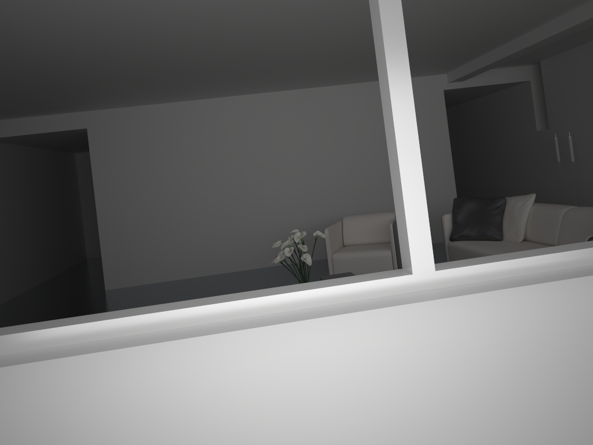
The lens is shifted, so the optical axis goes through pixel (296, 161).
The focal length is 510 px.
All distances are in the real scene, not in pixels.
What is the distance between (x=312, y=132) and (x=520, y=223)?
3.31m

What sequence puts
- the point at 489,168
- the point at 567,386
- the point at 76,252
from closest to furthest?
the point at 567,386, the point at 489,168, the point at 76,252

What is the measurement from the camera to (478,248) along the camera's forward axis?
4878 mm

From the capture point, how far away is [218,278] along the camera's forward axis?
6.89 m

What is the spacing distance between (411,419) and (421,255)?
77cm

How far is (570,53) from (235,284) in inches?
212

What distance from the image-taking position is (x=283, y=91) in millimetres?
7424

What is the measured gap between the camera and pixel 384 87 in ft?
5.88

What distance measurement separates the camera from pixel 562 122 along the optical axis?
23.6 ft

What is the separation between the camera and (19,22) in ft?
10.9

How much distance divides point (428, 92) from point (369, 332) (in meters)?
6.14

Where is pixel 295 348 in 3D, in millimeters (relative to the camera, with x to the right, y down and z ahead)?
(-6, 729, 1985)

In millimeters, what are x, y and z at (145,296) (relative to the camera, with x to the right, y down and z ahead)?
(-1867, 1679, 6312)

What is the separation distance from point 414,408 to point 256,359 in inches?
26.2

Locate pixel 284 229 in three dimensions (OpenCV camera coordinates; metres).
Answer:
(-0.18, 0.99, 7.36)

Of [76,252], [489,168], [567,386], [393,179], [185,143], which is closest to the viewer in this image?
[393,179]

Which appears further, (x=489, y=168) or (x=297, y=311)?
(x=489, y=168)

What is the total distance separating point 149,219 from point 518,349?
588 centimetres

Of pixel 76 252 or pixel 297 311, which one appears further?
pixel 76 252

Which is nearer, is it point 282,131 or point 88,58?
point 88,58

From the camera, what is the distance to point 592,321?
6.97 feet

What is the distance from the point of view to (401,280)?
1.72m

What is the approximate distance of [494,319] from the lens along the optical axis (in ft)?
6.81
